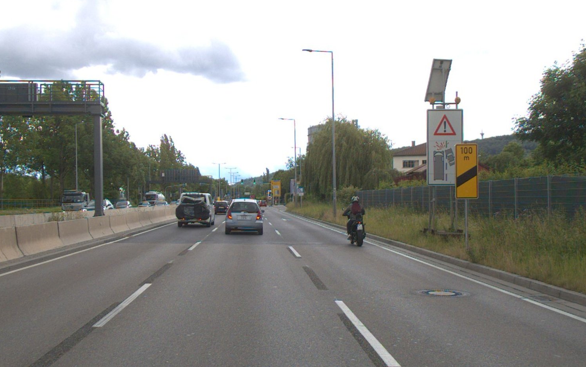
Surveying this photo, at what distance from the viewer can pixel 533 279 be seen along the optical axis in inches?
471

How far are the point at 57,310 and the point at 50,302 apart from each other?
0.75m

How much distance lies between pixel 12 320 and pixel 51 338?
1.34m

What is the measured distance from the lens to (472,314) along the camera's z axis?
899 cm

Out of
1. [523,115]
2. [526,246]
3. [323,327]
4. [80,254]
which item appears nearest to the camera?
[323,327]

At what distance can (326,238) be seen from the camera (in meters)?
26.6

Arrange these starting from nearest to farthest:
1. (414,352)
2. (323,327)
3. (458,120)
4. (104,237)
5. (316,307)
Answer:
(414,352), (323,327), (316,307), (458,120), (104,237)

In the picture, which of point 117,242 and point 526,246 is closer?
point 526,246

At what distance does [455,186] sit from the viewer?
18.3 m

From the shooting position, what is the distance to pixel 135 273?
1329 centimetres

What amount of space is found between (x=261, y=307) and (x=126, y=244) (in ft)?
45.2

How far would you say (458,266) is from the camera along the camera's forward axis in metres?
15.5

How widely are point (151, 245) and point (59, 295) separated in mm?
11320

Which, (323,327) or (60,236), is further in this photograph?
(60,236)

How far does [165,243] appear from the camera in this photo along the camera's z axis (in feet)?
73.3

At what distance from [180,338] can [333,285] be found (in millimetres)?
5186

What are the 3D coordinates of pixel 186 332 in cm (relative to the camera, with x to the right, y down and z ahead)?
(-126, 167, 744)

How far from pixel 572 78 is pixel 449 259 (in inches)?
774

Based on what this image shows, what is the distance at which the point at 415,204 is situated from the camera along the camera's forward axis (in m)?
36.8

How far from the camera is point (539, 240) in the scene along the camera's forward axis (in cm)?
1532

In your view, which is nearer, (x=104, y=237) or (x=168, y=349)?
(x=168, y=349)

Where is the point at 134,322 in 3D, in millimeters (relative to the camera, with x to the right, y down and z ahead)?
(-2041, 1695, 8073)

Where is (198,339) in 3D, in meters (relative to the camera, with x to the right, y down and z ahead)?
(-1.05, 1.66, 7.00)
